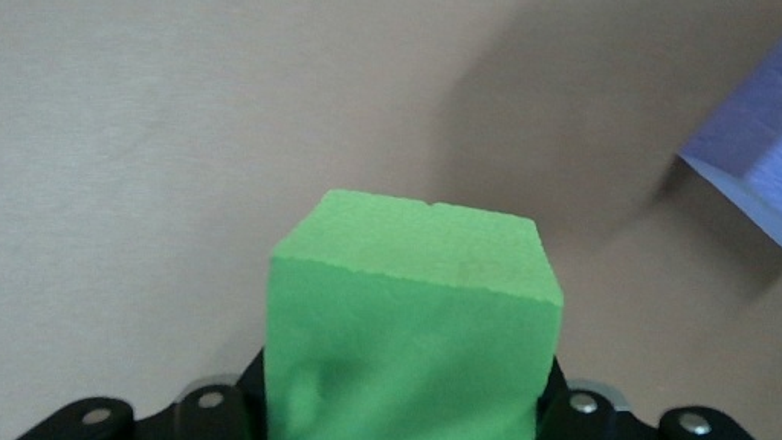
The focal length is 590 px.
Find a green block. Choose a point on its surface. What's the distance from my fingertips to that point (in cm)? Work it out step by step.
Where the fingertips would meet: at (412, 365), depth ≈ 16.4 cm
Green block: at (416, 310), depth ≈ 11.8 cm
Forward = object depth - fingertip depth = 11.8 - 16.4 = -4.6 cm
Right of the fingertips ≈ 0.4 cm
Down from the fingertips ≈ -2.8 cm
Total distance = √(forward² + right² + down²) = √((-4.6)² + 0.4² + (-2.8)²) = 5.4 cm
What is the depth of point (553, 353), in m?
0.121
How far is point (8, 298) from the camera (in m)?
0.230
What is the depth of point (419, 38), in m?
0.214
